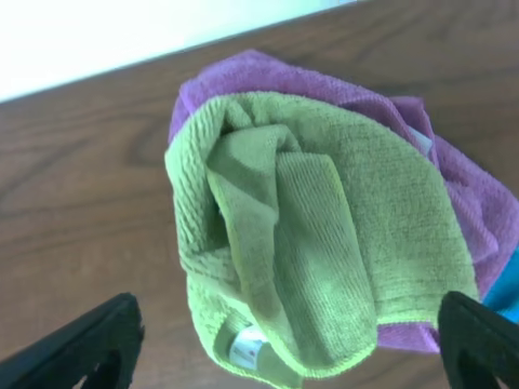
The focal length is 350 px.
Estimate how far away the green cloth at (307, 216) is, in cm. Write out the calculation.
Real span ≈ 15.4 cm
Edge pixels: (266, 92), (356, 364)
Apparent span = √((356 − 266)² + (364 − 92)²) = 287 px
Depth = focal length × real span / apparent span = 350 × 15.4 / 287 = 18.8 cm
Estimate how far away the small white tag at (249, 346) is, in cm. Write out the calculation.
Real span ≈ 1.5 cm
Edge pixels: (234, 341), (258, 350)
Apparent span = √((258 − 234)² + (350 − 341)²) = 26 px
Depth = focal length × real span / apparent span = 350 × 1.5 / 26 = 20.2 cm
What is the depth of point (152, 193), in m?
0.285
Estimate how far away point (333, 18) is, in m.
0.313
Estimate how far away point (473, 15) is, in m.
0.293
